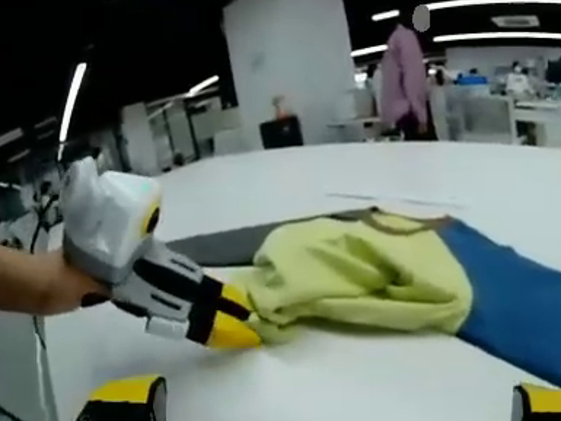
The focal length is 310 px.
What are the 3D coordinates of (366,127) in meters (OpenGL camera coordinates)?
(0.822, 0.835, -2.900)

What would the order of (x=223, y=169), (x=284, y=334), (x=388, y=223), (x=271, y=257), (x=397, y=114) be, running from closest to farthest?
1. (x=284, y=334)
2. (x=271, y=257)
3. (x=388, y=223)
4. (x=223, y=169)
5. (x=397, y=114)

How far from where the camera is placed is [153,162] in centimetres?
526.5

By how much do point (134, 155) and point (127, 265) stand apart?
18.272ft

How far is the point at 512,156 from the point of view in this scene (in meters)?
0.65

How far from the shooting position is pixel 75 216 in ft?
0.61

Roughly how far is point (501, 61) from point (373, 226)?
20.457ft

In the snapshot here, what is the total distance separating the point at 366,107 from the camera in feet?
8.49

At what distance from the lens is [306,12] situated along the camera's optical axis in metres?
2.77

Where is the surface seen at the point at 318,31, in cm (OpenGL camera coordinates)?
(32.2, 193.0, -290.2)

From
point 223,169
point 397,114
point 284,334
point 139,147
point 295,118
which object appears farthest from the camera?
point 139,147

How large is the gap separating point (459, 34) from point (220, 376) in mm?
6539

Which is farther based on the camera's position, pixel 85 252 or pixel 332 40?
pixel 332 40

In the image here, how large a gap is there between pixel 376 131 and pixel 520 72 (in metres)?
3.83

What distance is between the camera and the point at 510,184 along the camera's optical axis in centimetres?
45.9

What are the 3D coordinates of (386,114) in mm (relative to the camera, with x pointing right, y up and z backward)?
(622, 597, -1736)

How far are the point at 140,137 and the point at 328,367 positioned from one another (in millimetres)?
5734

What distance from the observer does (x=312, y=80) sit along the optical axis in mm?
2931

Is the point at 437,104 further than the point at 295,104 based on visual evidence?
No

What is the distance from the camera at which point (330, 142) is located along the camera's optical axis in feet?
10.10

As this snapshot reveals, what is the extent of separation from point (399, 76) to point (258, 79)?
184.3 cm

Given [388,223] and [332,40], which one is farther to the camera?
[332,40]

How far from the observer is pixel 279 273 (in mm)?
258
